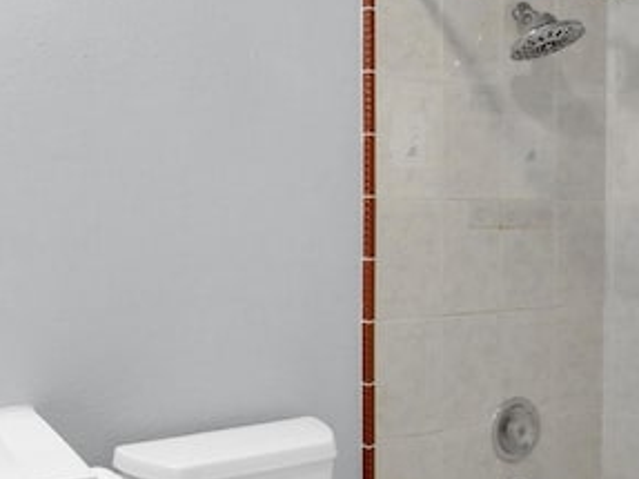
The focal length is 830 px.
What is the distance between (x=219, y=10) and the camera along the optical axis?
197cm

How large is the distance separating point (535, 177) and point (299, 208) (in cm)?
78

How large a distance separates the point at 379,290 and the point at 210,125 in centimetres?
63

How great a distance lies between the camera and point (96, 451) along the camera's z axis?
6.10 ft

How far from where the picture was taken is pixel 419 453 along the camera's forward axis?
2294 mm

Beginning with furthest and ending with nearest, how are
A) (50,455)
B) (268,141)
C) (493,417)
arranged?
(493,417) → (268,141) → (50,455)

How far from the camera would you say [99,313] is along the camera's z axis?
72.9 inches

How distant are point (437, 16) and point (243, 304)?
95cm

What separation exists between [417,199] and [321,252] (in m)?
0.32

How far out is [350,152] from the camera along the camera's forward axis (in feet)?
7.11

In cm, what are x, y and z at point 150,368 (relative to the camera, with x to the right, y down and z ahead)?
(-40, 30, 192)

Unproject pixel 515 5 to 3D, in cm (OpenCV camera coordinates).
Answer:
(56, -67, 242)

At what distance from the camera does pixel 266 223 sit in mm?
2060

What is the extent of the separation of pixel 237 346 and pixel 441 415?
0.65 metres

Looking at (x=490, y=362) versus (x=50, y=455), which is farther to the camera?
(x=490, y=362)

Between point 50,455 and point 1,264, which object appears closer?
point 50,455

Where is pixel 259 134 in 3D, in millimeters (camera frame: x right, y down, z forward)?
(-151, -260, 2039)

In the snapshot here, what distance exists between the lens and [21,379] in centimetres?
177

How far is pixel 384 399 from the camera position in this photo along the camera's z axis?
7.34ft

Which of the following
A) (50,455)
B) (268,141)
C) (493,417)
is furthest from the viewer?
(493,417)

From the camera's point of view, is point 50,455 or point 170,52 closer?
point 50,455

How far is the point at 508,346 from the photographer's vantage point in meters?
2.44

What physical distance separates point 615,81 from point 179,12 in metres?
1.41
